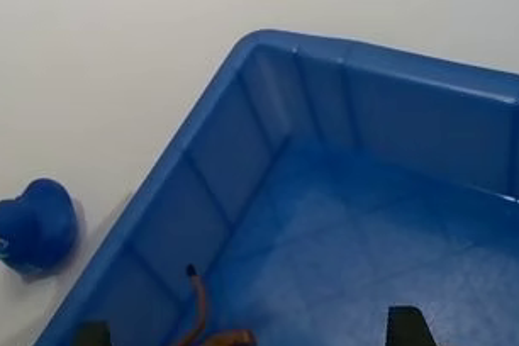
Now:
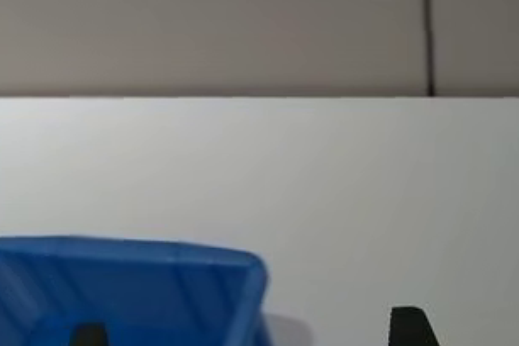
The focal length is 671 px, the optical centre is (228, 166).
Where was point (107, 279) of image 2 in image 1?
[404, 106]
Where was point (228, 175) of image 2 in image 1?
out of view
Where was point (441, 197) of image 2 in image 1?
out of view
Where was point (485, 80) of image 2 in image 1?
out of view
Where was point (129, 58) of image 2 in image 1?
out of view
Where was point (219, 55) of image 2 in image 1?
out of view
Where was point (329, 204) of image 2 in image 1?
out of view
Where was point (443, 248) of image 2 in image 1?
out of view
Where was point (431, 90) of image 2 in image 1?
out of view
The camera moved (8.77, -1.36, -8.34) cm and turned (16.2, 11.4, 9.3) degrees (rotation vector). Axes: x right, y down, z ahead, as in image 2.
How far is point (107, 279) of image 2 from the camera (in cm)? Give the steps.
Same point in image 1: (404, 106)
Lens distortion: small
Corrected for the turn = (404, 106) rotated by (-16.2, -11.4, -9.3) degrees = (271, 280)
Disparity in x = 271 - 107 = 164 px
Pixels from centre = 271 - 228 = 43 px
Depth = (focal length · move right - pixels from centre · move ahead) / disparity = (671 · 8.77 - 43 · (-8.34)) / 164 = (5884.67 - (-358.62)) / 164 = 6243.29 / 164 = 38.1 cm
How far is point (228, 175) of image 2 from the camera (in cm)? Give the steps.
Same point in image 1: out of view, so can't triangulate
Depth ≈ 49.7 cm
